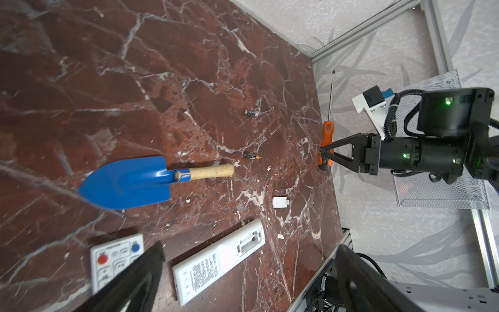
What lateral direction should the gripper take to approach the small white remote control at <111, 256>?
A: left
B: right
A
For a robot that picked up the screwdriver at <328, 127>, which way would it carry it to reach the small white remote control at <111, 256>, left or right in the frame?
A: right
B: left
B
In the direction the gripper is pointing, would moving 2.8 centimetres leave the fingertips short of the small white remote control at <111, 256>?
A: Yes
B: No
A
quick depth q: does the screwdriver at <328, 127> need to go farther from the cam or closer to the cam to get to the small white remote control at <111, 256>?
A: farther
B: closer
B
